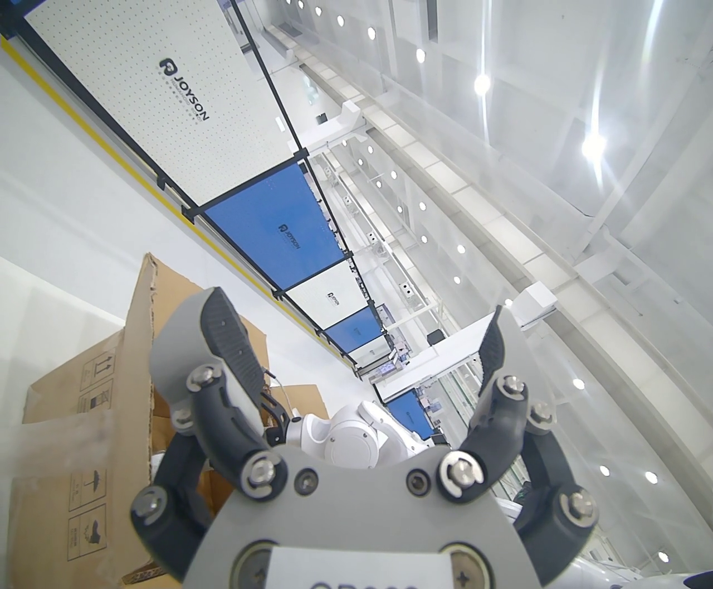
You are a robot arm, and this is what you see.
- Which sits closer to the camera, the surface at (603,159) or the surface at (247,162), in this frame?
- Looks like the surface at (247,162).
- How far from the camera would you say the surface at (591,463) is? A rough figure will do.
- Roughly 5.7m from the viewpoint.
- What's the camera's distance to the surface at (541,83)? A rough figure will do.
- Looks like 4.1m.
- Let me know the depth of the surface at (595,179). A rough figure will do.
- That's 4.2m.
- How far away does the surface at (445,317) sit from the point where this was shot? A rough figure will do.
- 8.0m.
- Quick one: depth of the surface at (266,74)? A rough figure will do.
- The depth is 1.7m.
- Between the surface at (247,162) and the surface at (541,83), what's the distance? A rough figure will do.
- About 4.9m.
